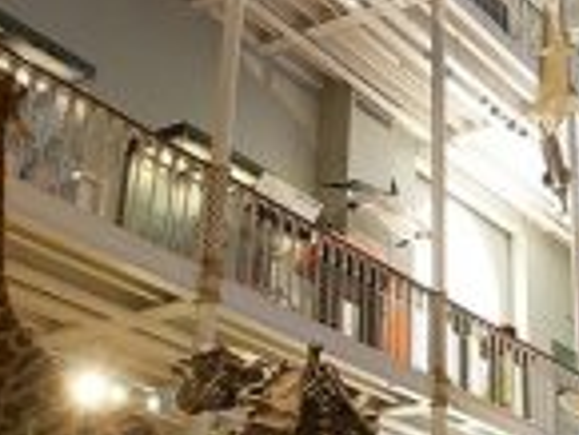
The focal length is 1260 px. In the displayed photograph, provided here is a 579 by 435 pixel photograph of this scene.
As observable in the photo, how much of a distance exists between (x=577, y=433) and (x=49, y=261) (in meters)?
5.98

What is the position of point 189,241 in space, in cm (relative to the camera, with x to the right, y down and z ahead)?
(-65, 17, 927)

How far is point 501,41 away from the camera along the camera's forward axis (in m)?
12.1

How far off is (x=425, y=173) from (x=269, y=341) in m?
5.45

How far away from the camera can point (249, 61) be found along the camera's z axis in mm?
11808

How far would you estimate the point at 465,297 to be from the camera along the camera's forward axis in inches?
521

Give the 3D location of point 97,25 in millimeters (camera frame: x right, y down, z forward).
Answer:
(-1428, -1507, 10498)

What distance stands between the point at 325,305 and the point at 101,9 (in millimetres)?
3010

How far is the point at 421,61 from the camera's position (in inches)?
479

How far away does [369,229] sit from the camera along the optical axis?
40.1 ft

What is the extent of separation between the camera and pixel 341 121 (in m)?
12.4

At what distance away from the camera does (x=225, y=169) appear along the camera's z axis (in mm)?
6748

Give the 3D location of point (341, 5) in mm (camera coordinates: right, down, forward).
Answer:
(488, -1877, 11358)

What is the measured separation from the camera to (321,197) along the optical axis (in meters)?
12.1

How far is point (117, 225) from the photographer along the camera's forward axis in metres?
7.63

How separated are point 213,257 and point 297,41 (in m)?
5.49
